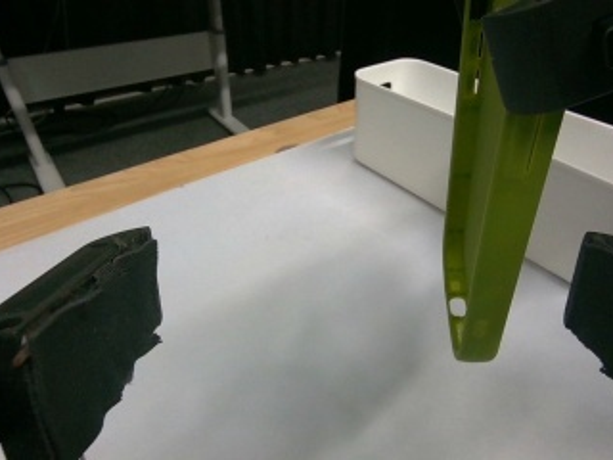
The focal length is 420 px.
> Of the two, pixel x=387, y=257 and pixel x=318, y=100, which one is farther back?
pixel x=318, y=100
> Tell me whether pixel x=271, y=69 is closer to the camera than pixel x=100, y=148. True or false?
false
> What distance separates pixel x=495, y=68 from the camera (feet)? Leave out the unit.
0.3
> What's the depth of pixel x=215, y=131 in this frame (feet)? Leave out the unit.
6.2
> I'd like the distance from the camera to pixel x=217, y=301. Give it in feet. Leave out the unit.
1.0
> Work out how far pixel x=387, y=257 is from pixel x=215, y=131. Give it in feet. Leave out the unit.
5.5
